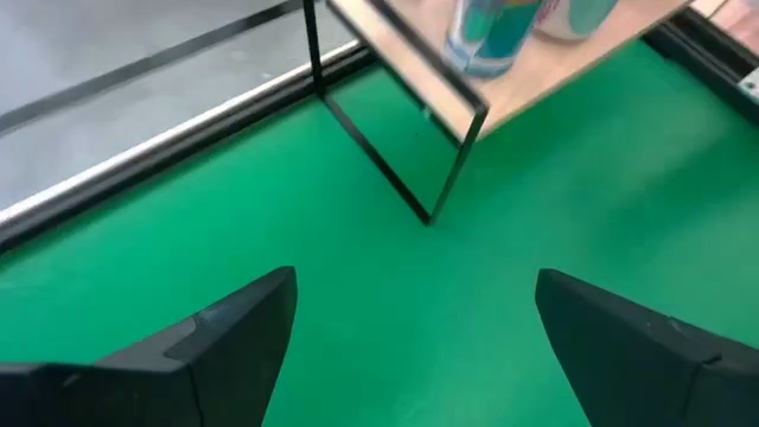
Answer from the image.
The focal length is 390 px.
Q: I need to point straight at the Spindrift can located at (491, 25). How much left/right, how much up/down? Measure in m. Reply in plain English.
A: 0.056 metres right and 0.086 metres up to line up with the Spindrift can located at (491, 25).
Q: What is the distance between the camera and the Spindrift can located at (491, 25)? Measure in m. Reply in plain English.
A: 0.234 metres or so.
